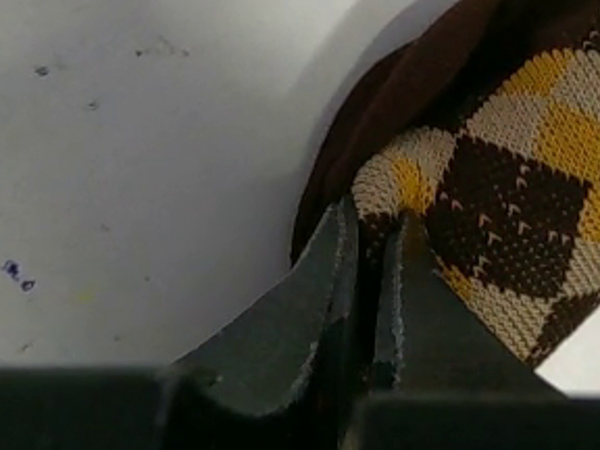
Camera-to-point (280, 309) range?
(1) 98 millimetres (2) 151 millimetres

(1)

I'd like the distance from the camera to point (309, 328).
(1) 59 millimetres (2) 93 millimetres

(2)

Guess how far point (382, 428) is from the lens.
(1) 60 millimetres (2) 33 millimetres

(2)

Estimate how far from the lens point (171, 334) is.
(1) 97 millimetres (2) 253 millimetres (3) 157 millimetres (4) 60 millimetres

(3)

